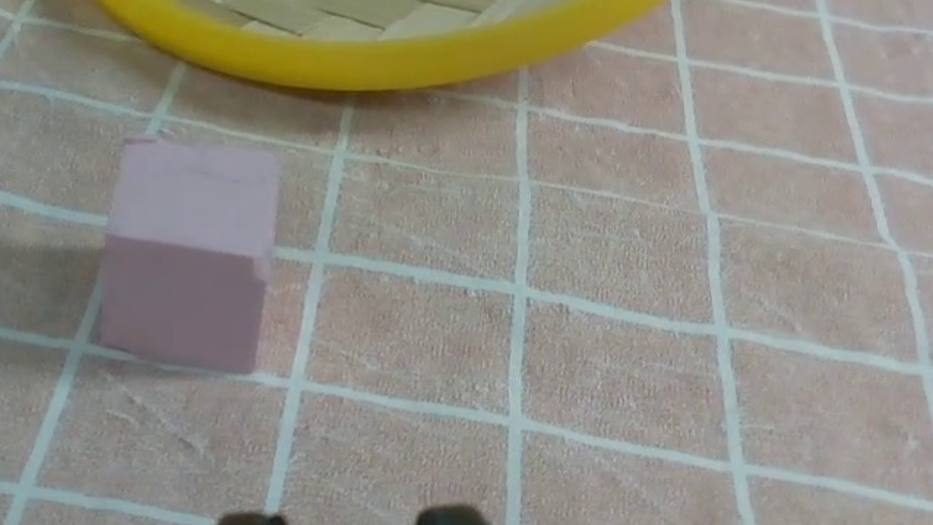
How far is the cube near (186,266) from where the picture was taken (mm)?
266 millimetres.

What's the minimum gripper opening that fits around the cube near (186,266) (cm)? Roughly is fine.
3 centimetres.

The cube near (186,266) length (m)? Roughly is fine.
0.05 metres.

